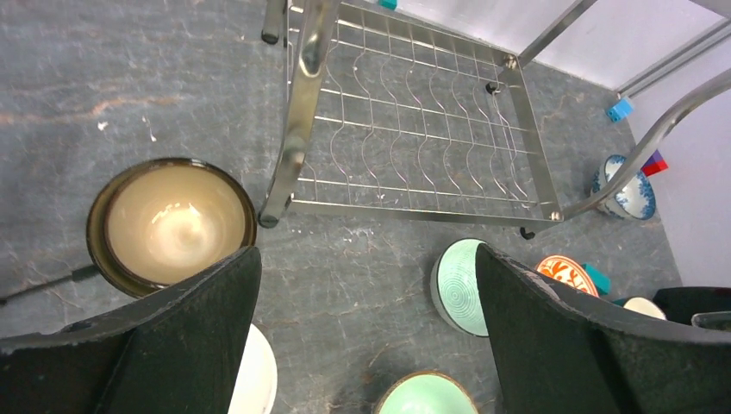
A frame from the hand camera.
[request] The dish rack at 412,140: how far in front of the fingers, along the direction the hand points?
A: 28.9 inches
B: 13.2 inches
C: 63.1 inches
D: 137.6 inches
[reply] B
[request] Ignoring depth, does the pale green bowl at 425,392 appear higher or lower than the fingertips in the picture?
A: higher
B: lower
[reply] B
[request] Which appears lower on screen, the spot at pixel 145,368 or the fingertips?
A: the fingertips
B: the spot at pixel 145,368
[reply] B
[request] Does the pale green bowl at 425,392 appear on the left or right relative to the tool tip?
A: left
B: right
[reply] B
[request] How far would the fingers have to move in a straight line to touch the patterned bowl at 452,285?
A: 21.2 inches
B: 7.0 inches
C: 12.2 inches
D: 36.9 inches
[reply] C
